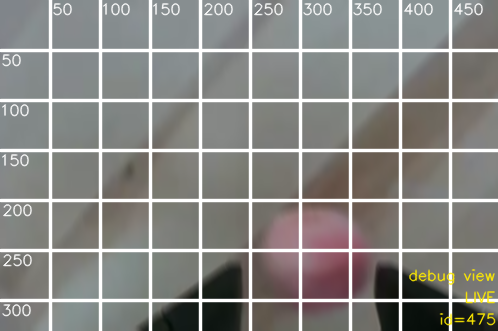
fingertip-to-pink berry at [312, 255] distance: 1.5 centimeters.
